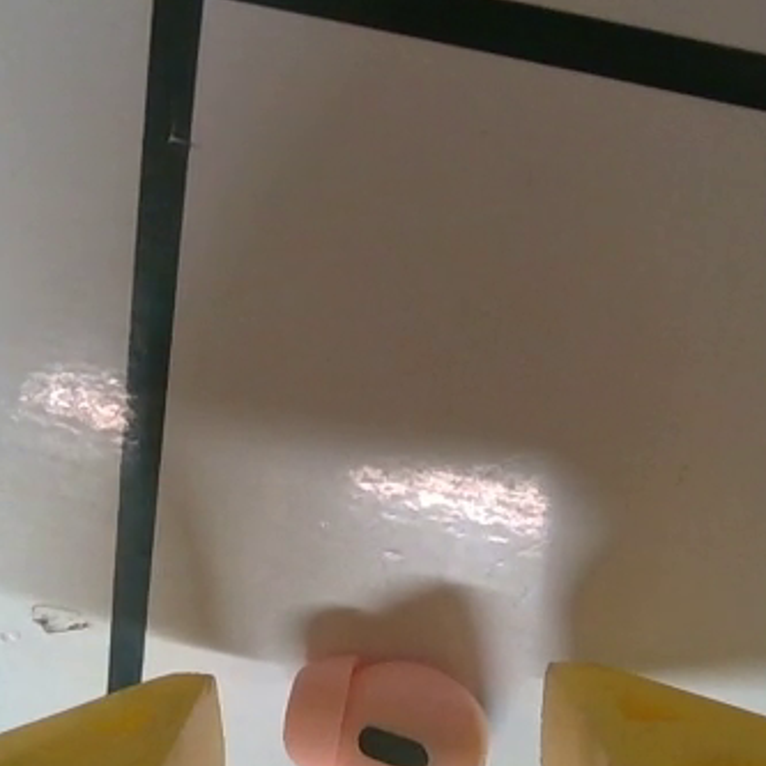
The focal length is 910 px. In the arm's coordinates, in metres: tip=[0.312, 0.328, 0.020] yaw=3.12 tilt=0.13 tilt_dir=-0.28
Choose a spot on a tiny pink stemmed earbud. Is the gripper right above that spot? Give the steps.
Tiny pink stemmed earbud: pixel (387, 739)
Spot straight below the gripper: (378, 717)
Gap right in the picture ≈ 0.001 m
Gap up in the picture ≈ -0.001 m
Picture right, in the arm's axes = (cos(yaw), sin(yaw)) = (cos(3.12), sin(3.12)) = (-1.000, 0.022)
Picture up, in the arm's axes = (-sin(yaw), cos(yaw)) = (-0.022, -1.000)
Move = gap right · picture right + gap up · picture up = 0.001 · (-1.000, 0.022) + (-0.001) · (-0.022, -1.000) = (-0.001, 0.001) m
Goal = tip + move = (0.312, 0.328) + (-0.001, 0.001) = (0.311, 0.329) m
Distance to move = √((-0.001)² + 0.001²) = 0.001 m
Lined up (within 0.02 m)? 0.001 < 0.02, so yes
